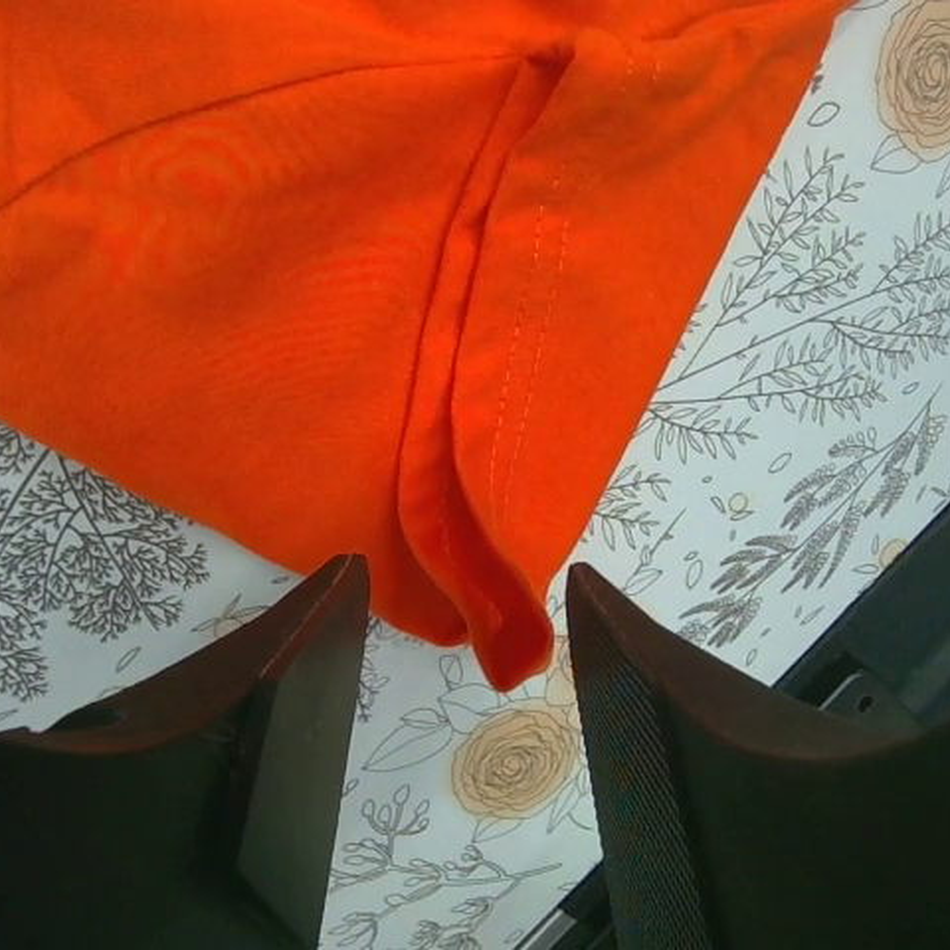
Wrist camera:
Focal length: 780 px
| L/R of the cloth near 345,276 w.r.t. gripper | Left |
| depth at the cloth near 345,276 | 0.161 m |
